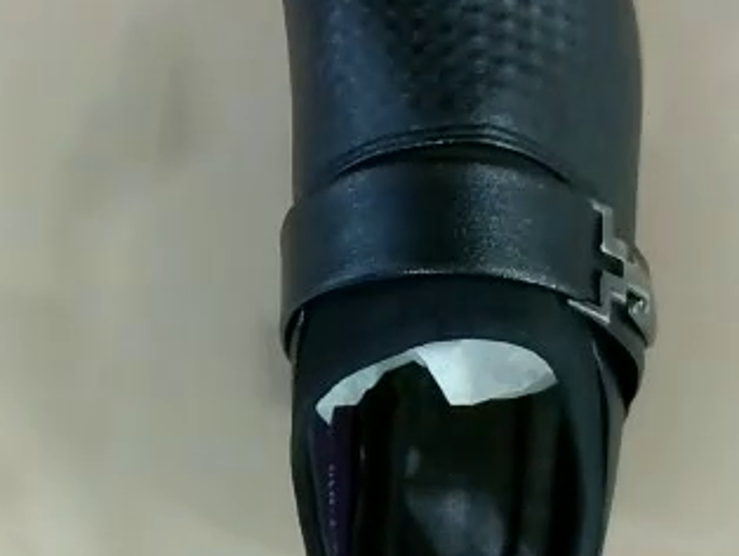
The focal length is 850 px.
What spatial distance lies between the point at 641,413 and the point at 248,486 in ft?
0.423

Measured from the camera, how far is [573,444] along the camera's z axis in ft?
0.516

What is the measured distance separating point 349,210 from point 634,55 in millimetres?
81

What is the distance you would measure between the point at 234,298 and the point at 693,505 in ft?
0.517

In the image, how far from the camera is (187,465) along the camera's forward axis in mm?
277

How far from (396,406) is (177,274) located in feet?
0.381

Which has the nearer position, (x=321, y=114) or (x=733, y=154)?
(x=321, y=114)

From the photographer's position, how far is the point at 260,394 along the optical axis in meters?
0.265

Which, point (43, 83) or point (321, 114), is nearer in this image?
point (321, 114)

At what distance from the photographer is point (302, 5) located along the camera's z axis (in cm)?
18.5

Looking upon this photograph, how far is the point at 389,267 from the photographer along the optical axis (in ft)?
0.503

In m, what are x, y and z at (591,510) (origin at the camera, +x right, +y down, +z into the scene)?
(0.045, 0.044, 0.161)

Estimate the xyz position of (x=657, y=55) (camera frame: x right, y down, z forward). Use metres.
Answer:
(0.078, -0.060, 0.217)

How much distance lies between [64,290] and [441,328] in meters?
0.160

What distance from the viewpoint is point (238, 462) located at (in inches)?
10.75

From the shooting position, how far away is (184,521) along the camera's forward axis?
283mm

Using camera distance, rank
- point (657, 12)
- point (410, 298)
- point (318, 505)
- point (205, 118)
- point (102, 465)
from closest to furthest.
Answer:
point (410, 298)
point (318, 505)
point (657, 12)
point (205, 118)
point (102, 465)

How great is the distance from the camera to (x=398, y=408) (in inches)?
6.46

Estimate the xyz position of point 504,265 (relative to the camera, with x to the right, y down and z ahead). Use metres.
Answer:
(0.024, -0.003, 0.151)

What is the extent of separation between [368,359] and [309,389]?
0.052ft

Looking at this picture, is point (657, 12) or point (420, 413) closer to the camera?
point (420, 413)

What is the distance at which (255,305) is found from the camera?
25.6cm

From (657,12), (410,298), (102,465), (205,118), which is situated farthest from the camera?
(102,465)
